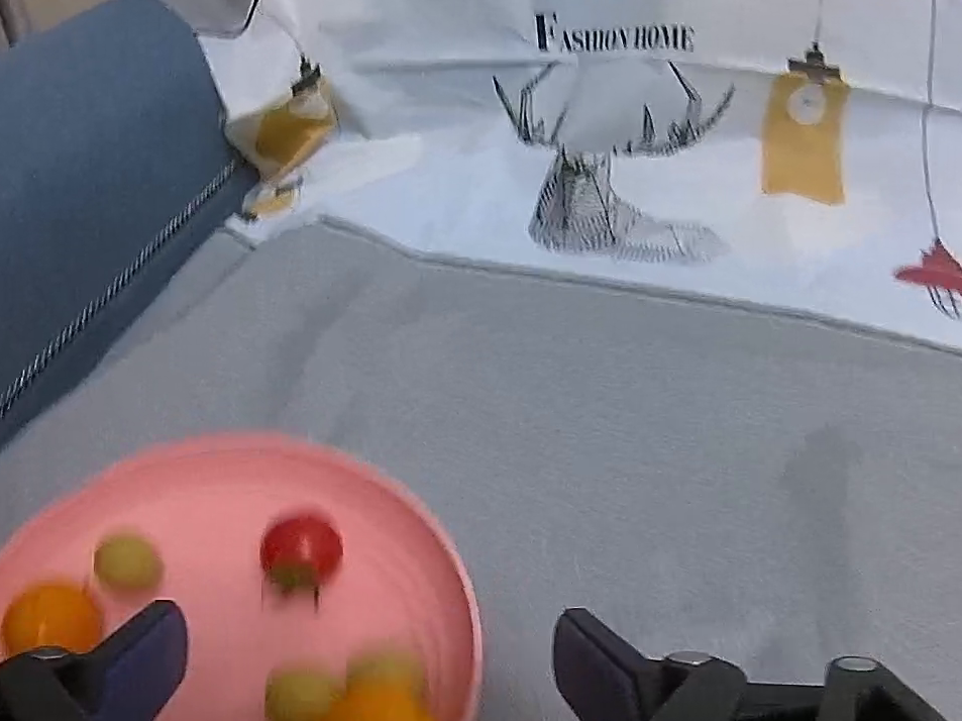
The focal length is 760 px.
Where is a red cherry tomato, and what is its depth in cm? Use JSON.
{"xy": [301, 549], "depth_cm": 26.5}
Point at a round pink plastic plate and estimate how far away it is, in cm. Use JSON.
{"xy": [218, 487], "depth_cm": 30.6}
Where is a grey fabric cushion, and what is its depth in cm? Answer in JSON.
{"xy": [682, 451], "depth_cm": 30.5}
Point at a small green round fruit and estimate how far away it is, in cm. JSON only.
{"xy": [301, 699], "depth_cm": 22.4}
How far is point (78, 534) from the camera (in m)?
0.29
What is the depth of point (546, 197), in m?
0.45
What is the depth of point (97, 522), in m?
0.30
